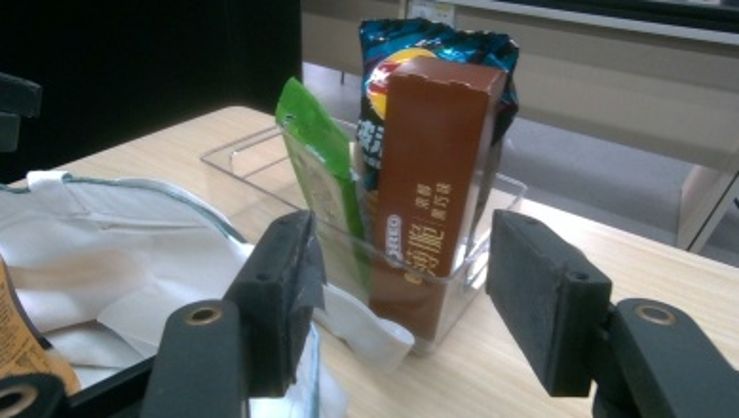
How far is the spot at <662, 42> to the brown box at <428, 175>? Give it in feet.
Answer: 4 feet
I'm wondering how far the spot at <139, 84> is from the spot at <738, 164>. Give it in feet.
Answer: 6 feet
How far off is the spot at <738, 164> from whoever took this picture? Give it in feet.
Answer: 4 feet
